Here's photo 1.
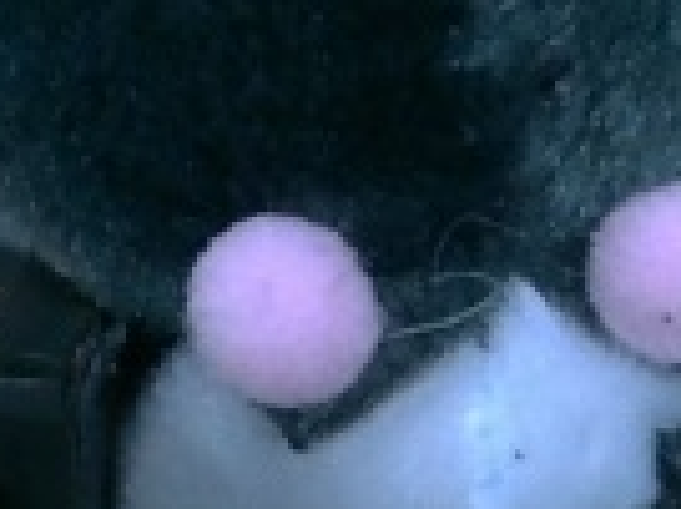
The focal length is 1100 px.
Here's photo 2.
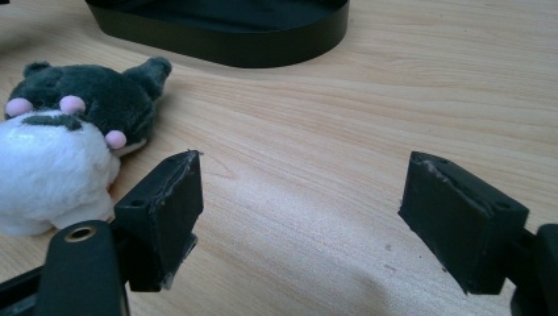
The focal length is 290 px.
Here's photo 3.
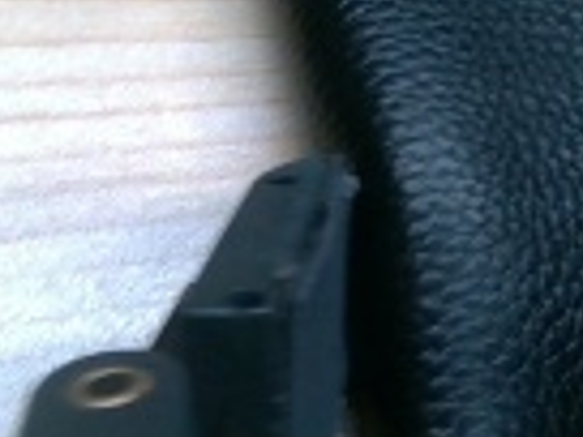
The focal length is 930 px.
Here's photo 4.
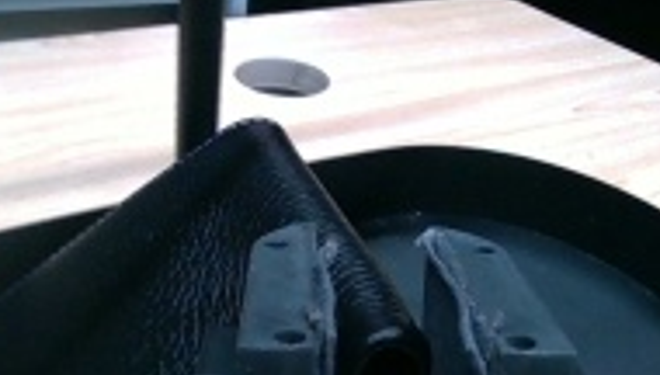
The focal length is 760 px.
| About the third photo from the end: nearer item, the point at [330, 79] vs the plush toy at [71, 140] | The plush toy at [71, 140]. |
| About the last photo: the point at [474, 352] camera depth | 3.2 in. |
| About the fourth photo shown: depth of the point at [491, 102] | 16.0 in. |
